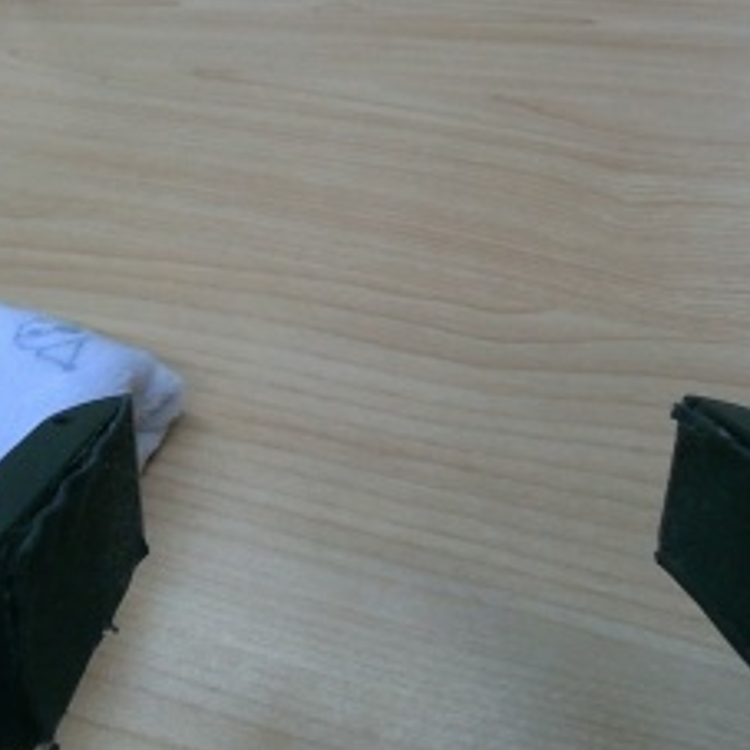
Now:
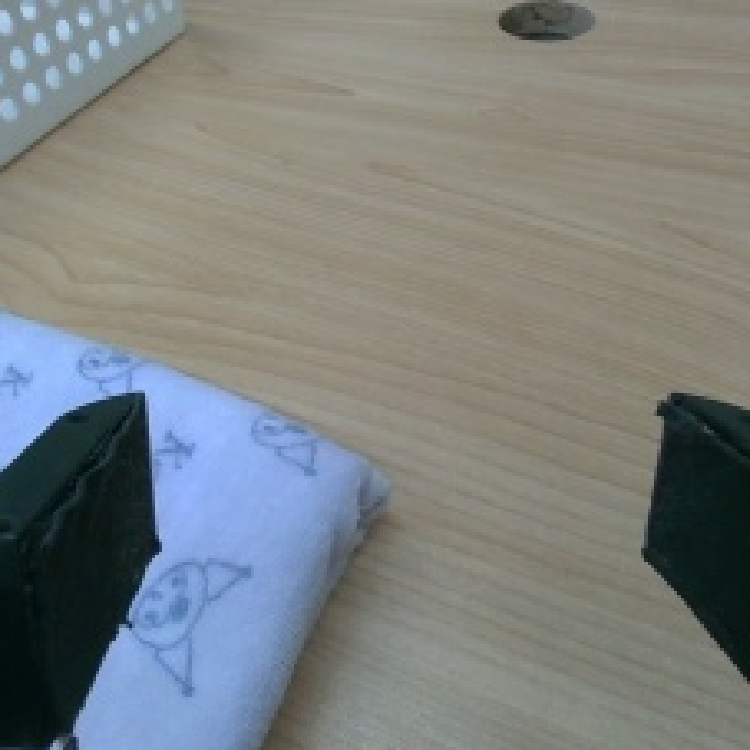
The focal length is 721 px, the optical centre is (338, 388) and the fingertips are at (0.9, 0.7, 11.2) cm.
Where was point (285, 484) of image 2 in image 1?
[40, 382]
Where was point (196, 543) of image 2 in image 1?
out of view
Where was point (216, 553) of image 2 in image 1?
out of view
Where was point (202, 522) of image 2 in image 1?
out of view
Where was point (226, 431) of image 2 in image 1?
out of view
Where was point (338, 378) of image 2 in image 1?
[144, 285]
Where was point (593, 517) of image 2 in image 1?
[412, 393]
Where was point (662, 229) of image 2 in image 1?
[496, 101]
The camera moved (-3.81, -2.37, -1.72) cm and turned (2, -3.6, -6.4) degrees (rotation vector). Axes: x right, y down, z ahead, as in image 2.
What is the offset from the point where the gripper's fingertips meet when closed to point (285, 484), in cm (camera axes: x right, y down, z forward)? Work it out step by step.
In image 1: (40, 382)
Lens distortion: small
Corrected for the turn = (40, 382) rotated by (-2, 3.6, 6.4) degrees = (93, 377)
Disparity in x = 93 − 285 = -192 px
Pixels from centre = 93 − 338 = -245 px
Depth = (focal length × move right − pixels from centre × move ahead) ÷ disparity = (721 × (-3.81) − (-245) × (-1.72)) ÷ (-192) = (-2747.01 − 421.4) ÷ (-192) = -3168.41 ÷ (-192) = 16.5 cm
Right of the camera = (x − centre x) × depth ÷ focal length = (285 − 338) × 16.5 ÷ 721 = -1.2 cm
Down from the camera = (y − centre y) × depth ÷ focal length = (484 − 388) × 16.5 ÷ 721 = 2.2 cm
Offset = (right, down, depth) − fingertips = (-1.2, 2.2, 16.5) − (0.9, 0.7, 11.2) = (-2.1, 1.5, 5.3) cm
Between the fingers? no
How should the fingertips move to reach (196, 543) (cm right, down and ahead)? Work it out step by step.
In image 1: out of view, so can't triangulate
Depth by eye ≈ 16.2 cm
Right of the camera = (x − centre x) × depth ÷ focal length = (196 − 338) × 16.2 ÷ 721 = -3.2 cm
Down from the camera = (y − centre y) × depth ÷ focal length = (543 − 388) × 16.2 ÷ 721 = 3.5 cm
Offset = (right, down, depth) − fingertips = (-3.2, 3.5, 16.2) − (0.9, 0.7, 11.2) = (-4.1, 2.8, 5.0) cm
Between the fingers? no
